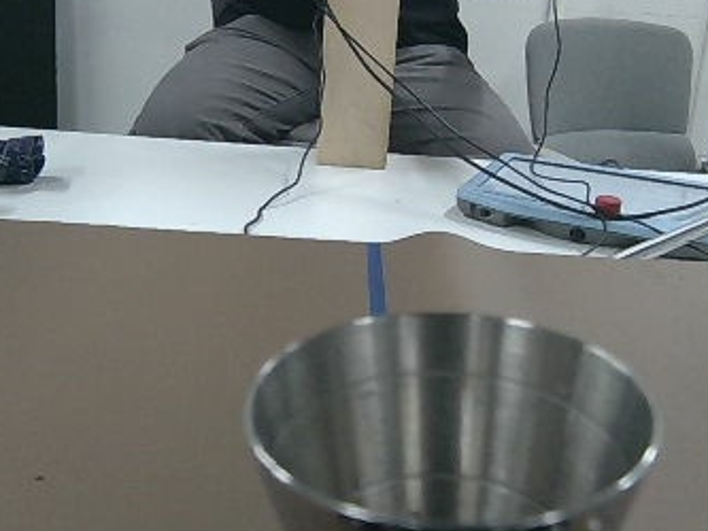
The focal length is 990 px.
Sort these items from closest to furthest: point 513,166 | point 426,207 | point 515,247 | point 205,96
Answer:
point 515,247, point 426,207, point 513,166, point 205,96

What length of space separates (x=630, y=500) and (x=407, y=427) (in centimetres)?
5.7

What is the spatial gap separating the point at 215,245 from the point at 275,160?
64.8 cm

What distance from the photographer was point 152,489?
411 millimetres

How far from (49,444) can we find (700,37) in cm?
246.0

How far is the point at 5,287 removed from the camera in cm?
59.5

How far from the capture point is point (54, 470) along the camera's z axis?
0.420m

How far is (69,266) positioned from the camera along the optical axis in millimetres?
635

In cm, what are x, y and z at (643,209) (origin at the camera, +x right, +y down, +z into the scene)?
(32.3, -6.3, 109.9)

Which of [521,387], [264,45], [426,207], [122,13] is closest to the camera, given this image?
[521,387]

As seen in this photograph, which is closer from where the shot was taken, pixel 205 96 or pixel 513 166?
pixel 513 166

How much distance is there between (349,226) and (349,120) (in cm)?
26.1

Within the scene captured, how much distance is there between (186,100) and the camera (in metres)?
1.454

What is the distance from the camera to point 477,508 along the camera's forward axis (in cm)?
23.1

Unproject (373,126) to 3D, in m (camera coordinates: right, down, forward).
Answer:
(0.025, -0.184, 1.294)

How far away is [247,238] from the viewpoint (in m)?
0.705

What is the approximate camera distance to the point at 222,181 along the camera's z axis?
121.2 cm

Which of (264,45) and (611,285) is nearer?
(611,285)

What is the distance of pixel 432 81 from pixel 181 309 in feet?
3.411

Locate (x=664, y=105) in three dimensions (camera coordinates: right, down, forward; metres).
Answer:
(0.711, -0.368, 2.243)

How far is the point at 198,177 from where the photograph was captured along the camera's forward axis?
48.20 inches

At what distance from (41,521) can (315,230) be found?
693 millimetres

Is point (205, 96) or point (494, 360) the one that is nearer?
point (494, 360)
